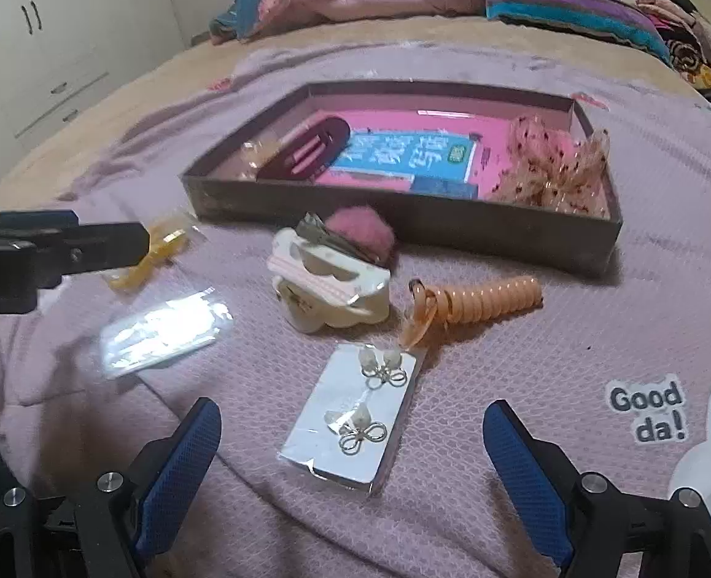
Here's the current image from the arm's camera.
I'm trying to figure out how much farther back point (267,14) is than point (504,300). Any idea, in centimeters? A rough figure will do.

89 centimetres

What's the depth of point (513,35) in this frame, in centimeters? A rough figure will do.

74 centimetres

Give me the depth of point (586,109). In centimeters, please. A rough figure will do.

35 centimetres

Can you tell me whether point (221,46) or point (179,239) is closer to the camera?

point (179,239)

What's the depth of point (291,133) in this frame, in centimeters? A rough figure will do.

38 centimetres

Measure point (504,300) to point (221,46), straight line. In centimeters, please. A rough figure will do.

158 centimetres

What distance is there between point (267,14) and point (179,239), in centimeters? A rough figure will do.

127 centimetres

